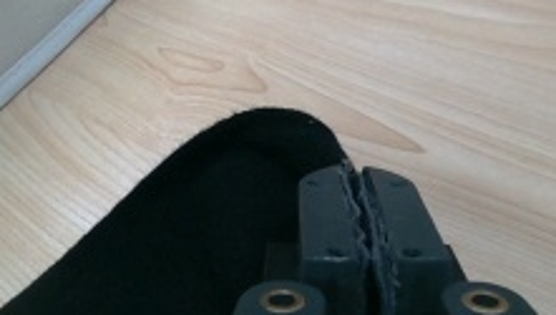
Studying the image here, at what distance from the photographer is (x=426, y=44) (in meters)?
0.233

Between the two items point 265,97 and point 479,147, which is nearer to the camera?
point 479,147

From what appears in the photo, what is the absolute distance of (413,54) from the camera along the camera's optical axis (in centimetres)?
23.1

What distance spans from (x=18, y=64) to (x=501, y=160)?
215mm

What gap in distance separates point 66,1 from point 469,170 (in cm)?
20.1

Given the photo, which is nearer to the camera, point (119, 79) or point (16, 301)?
point (16, 301)

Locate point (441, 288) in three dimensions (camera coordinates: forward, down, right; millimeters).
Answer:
(76, 18, 23)

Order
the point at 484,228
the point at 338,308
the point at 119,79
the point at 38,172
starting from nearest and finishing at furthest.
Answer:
1. the point at 338,308
2. the point at 484,228
3. the point at 38,172
4. the point at 119,79

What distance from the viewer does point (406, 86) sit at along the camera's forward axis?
0.725 ft

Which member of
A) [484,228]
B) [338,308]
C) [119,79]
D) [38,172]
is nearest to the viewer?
[338,308]

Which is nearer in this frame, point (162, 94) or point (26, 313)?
point (26, 313)

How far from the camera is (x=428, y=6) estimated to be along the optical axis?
246mm

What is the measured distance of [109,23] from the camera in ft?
0.917

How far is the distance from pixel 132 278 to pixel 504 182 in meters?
0.134

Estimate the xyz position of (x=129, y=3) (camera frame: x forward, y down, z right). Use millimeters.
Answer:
(287, -78, -75)

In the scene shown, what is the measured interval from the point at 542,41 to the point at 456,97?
4.6 cm

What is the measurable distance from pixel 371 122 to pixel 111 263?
0.110m

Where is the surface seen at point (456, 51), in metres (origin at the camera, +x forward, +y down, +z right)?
(0.227, -0.044, 0.075)

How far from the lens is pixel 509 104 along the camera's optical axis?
0.677 ft

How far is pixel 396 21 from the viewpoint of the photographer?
244 millimetres

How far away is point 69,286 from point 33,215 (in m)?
0.039

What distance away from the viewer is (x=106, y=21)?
28.2 centimetres

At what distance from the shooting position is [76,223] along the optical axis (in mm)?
211
